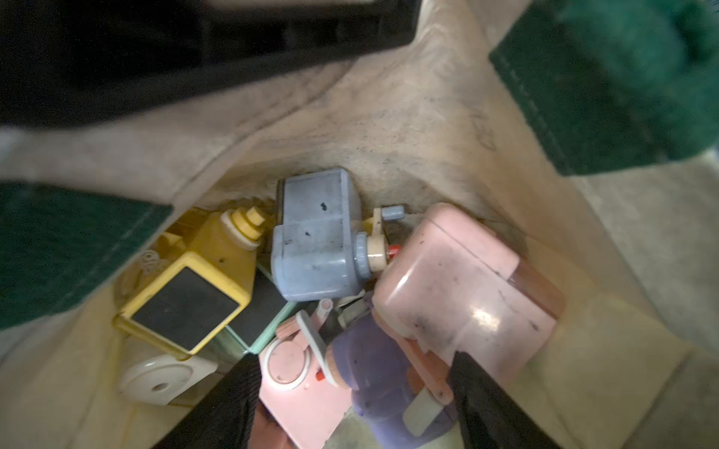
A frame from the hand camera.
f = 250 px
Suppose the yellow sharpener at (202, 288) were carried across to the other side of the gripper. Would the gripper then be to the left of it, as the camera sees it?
yes
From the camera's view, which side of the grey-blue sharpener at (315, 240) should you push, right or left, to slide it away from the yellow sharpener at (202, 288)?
left
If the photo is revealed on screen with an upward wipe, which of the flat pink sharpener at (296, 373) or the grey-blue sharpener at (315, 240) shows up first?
the flat pink sharpener
